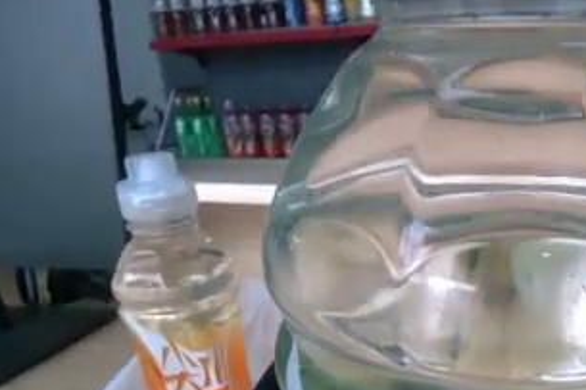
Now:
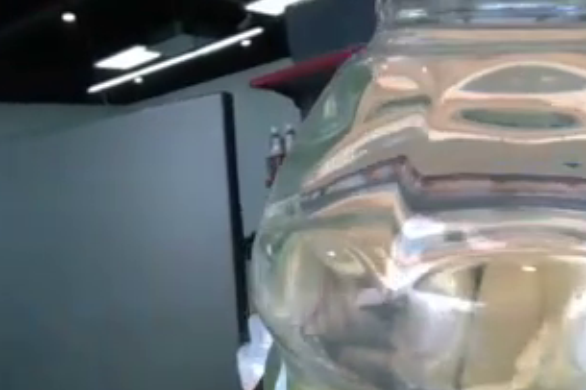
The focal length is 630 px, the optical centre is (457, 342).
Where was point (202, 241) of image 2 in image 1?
[80, 98]
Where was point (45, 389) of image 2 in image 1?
out of view
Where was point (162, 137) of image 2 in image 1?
out of view
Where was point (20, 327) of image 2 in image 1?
out of view
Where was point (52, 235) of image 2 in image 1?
out of view
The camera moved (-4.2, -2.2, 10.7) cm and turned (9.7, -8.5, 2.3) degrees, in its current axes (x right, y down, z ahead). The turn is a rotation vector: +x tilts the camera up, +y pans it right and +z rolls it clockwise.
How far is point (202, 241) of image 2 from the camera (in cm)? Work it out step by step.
In image 1: (80, 98)
Lens distortion: small
Without the rotation = (80, 98) rotated by (-9.7, 8.5, -2.3) degrees = (205, 238)
Parallax in x = 205 − 202 = 3 px, too small to triangulate
Estimated depth ≈ 57.4 cm
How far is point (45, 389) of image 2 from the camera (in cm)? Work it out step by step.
In image 1: out of view, so can't triangulate
Estimated depth ≈ 64.0 cm
